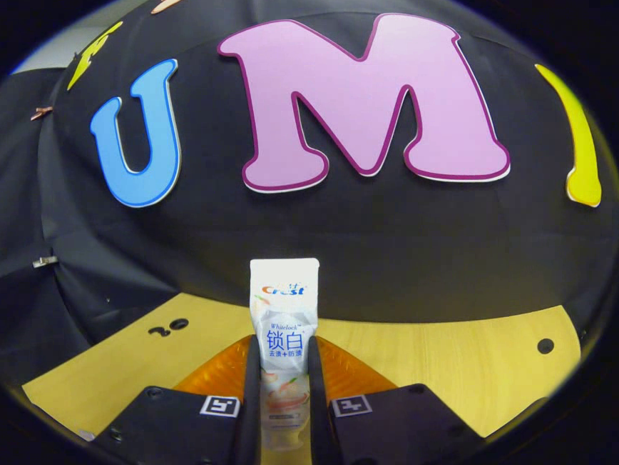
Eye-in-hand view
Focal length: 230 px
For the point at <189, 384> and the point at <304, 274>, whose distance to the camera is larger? point at <304, 274>
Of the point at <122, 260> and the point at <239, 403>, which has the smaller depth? point at <239, 403>
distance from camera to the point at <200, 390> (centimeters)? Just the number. 6.7
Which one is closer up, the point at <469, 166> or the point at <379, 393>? point at <379, 393>
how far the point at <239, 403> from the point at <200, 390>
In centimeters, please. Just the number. 2.2
